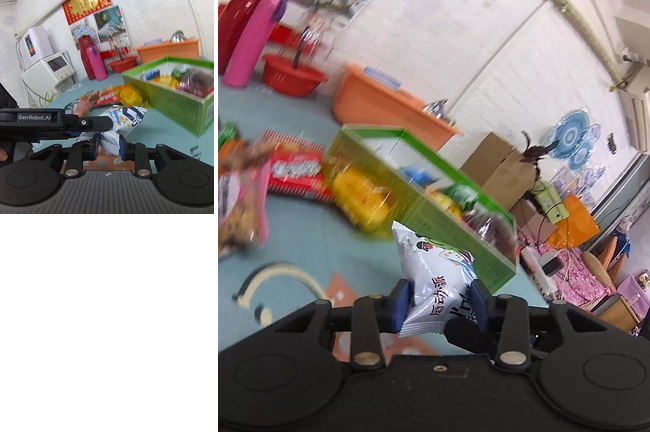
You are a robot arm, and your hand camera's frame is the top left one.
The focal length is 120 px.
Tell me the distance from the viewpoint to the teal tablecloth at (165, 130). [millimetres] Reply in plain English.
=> The camera's distance to the teal tablecloth at (165, 130) comes out to 210 millimetres.
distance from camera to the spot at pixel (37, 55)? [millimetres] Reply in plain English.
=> The spot at pixel (37, 55) sits 762 millimetres from the camera.
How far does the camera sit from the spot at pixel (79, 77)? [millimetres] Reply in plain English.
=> The camera is separated from the spot at pixel (79, 77) by 1001 millimetres.
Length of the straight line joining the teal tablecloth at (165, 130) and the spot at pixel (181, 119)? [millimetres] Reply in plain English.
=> Measured point to point, the teal tablecloth at (165, 130) and the spot at pixel (181, 119) are 36 millimetres apart.
